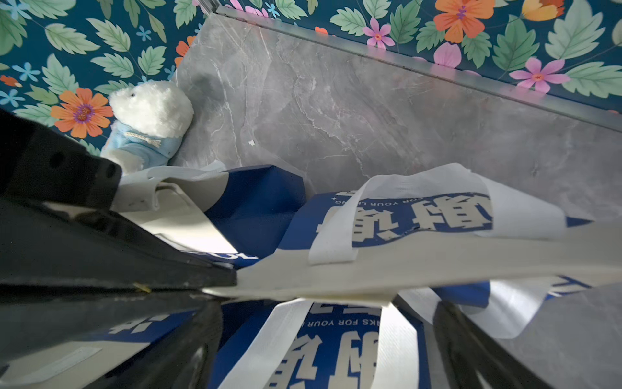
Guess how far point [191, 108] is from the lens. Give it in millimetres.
The camera is separated from point [191, 108] by 445 millimetres.
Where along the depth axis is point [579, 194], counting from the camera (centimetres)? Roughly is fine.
Point [579, 194] lies at roughly 27 centimetres from the camera.
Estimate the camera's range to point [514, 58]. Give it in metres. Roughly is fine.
The range from the camera to point [514, 58] is 0.29 metres.
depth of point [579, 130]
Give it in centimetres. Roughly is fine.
From where the picture was taken, point [579, 130] is about 28 centimetres away.
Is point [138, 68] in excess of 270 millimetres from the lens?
Yep.
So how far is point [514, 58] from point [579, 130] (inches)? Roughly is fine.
Going straight from point [514, 58] to point [579, 130] covers 5 inches.
